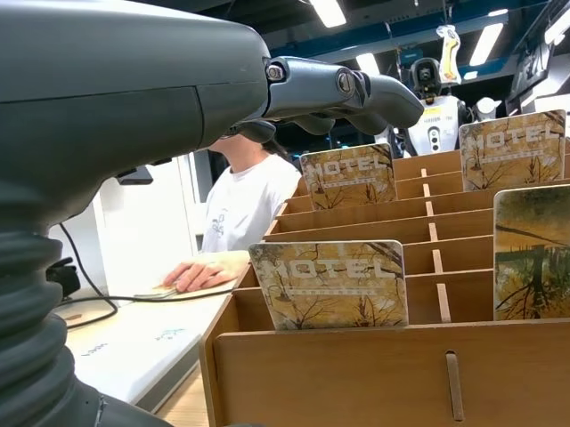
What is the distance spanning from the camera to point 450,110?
5.960ft

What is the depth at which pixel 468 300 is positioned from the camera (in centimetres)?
13.9

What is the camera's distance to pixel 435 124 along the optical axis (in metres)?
1.826

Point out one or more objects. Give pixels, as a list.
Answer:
- rack (437, 357)

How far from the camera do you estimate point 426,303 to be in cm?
14.3

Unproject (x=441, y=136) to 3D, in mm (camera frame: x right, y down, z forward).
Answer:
(757, -373, 1813)

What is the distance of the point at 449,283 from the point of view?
0.140m

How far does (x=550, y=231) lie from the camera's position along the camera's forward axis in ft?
0.370

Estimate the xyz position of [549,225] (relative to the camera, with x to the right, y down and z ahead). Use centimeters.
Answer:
(8.2, 0.4, 11.2)

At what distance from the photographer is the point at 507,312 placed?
0.412 feet

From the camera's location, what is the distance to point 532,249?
0.381 feet
